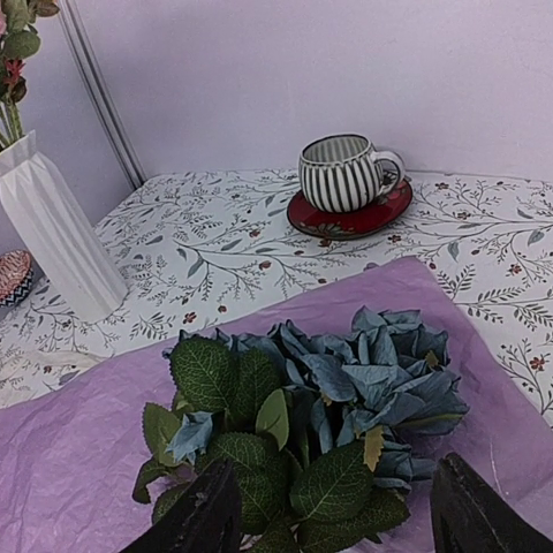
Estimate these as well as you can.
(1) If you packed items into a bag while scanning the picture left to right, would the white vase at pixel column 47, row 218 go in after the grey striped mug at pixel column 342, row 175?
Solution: No
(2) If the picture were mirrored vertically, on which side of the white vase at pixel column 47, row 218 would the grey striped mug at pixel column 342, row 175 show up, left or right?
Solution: Right
